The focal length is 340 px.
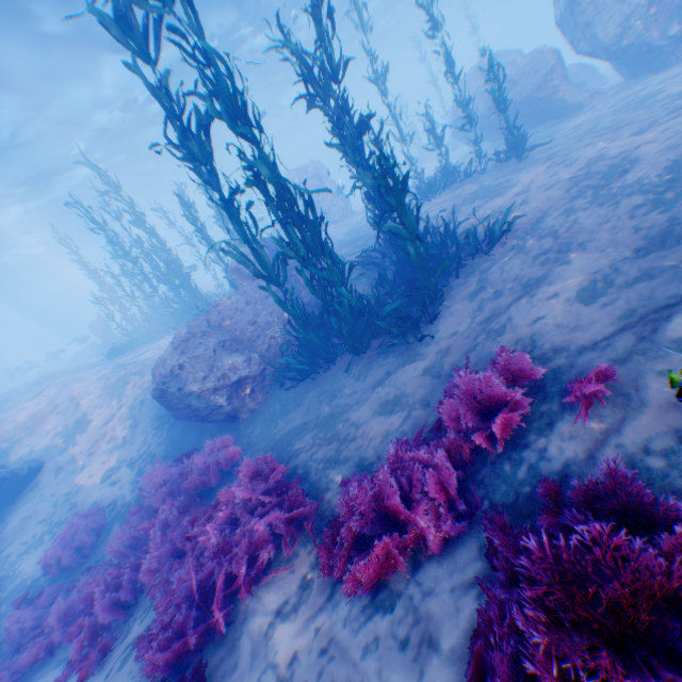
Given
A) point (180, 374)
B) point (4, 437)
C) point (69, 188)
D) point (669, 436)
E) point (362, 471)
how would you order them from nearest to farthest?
1. point (669, 436)
2. point (362, 471)
3. point (180, 374)
4. point (4, 437)
5. point (69, 188)

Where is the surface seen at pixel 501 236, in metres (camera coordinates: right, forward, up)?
(3.17, 6.75, 2.08)

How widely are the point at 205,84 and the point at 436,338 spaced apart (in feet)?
17.9

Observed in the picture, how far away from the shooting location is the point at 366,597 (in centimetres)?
300

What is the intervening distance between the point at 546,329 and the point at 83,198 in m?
41.4

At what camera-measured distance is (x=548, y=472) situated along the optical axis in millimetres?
2752

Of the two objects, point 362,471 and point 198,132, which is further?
point 198,132

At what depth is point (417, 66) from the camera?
2307 inches

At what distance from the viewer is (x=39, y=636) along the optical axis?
242 inches

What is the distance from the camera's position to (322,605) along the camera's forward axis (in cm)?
323

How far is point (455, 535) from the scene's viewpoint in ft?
9.47

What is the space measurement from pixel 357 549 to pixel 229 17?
26.8 m

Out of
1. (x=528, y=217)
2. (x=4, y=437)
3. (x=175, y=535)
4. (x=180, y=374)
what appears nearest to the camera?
(x=175, y=535)

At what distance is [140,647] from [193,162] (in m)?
7.15

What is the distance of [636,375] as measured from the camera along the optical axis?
2.87m

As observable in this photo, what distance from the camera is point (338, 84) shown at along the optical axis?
684 centimetres

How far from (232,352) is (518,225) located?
7138 mm

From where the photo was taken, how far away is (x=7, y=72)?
14.8m

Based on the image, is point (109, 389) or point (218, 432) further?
point (109, 389)

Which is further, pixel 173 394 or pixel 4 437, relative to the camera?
pixel 4 437

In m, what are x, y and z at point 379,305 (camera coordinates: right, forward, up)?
(0.90, 7.93, 0.83)

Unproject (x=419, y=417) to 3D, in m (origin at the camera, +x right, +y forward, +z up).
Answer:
(1.07, 4.66, -1.04)

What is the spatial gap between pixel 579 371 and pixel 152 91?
750 centimetres
